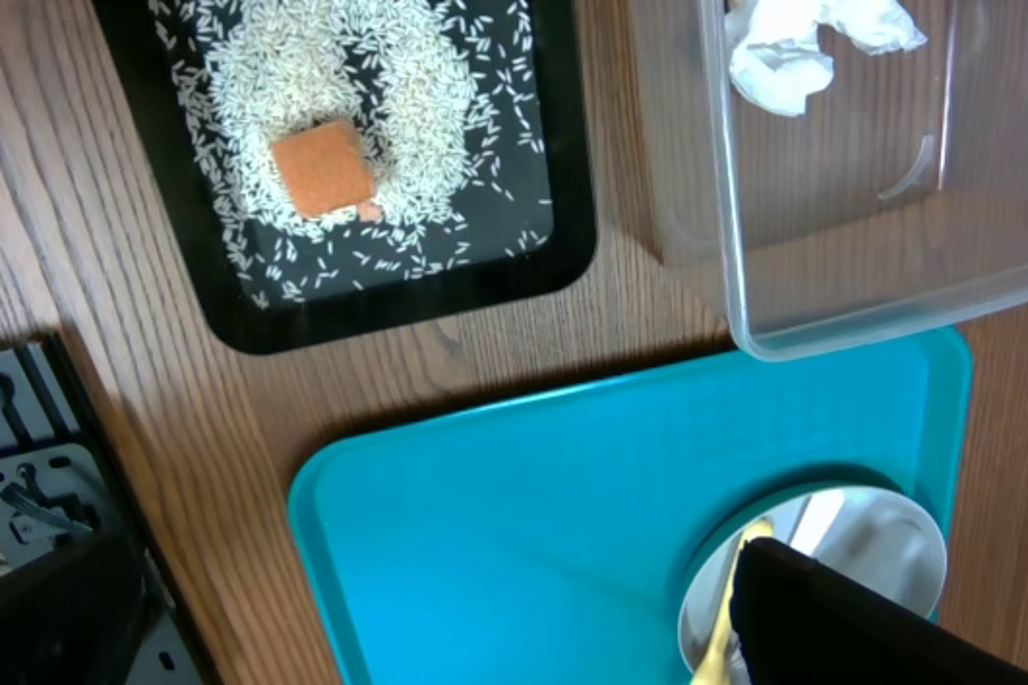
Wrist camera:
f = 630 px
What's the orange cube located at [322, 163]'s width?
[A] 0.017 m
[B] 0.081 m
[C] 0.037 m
[C]
